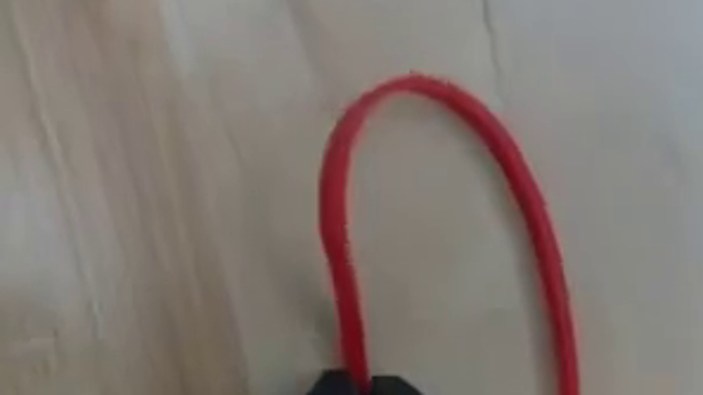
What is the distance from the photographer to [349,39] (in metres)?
0.089

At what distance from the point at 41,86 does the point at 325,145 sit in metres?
0.032

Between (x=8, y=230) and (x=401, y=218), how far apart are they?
1.76 inches

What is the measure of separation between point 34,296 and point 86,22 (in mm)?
31

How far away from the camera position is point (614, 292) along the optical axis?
0.323ft

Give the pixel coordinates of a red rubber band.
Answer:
(450, 251)

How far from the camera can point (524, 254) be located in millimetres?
95

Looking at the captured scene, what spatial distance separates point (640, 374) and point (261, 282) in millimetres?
51

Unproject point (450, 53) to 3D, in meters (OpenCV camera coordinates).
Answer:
(0.011, -0.016, 0.091)

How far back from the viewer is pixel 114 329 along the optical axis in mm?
86

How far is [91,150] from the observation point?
8.4 centimetres

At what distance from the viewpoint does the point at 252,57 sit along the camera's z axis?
8.7cm

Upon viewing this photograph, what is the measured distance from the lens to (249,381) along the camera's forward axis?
89 mm

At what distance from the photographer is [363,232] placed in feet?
0.298

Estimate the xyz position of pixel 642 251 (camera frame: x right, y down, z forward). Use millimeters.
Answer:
(37, 7, 99)
